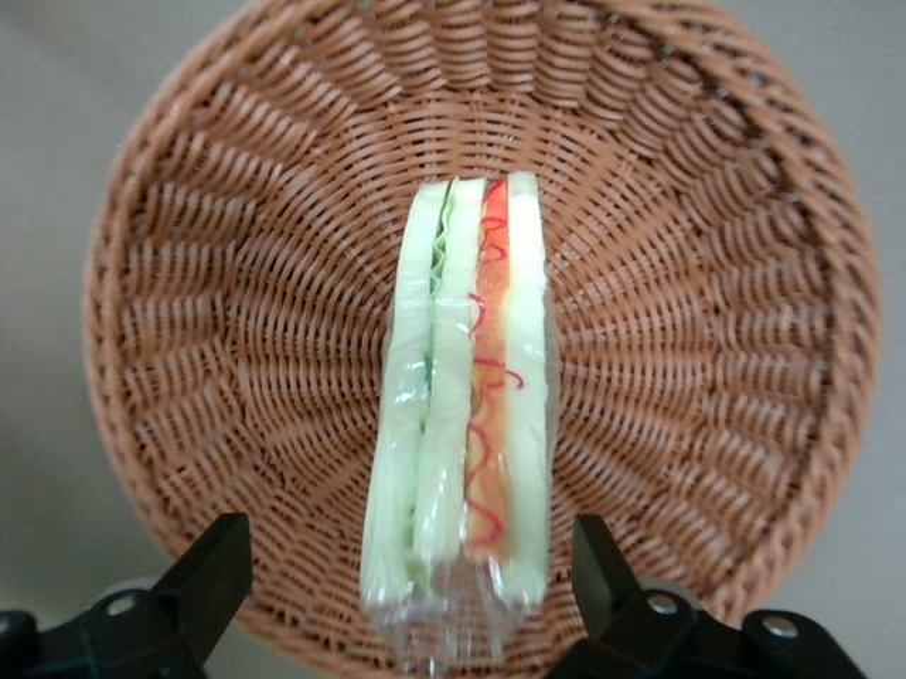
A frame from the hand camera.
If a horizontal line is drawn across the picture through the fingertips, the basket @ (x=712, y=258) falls above it.
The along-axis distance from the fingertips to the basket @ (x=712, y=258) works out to 77 millimetres.
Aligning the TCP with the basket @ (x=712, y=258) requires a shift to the right.
